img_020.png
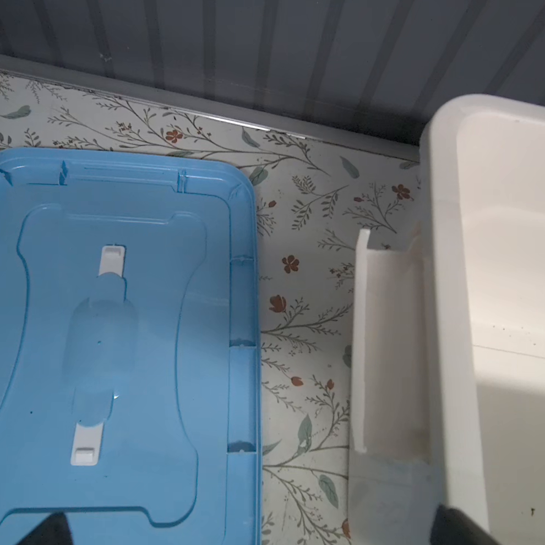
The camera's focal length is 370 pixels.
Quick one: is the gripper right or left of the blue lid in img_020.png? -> right
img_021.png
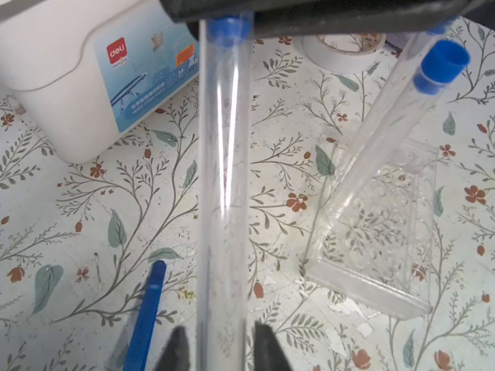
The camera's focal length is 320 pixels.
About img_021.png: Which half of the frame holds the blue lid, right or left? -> right
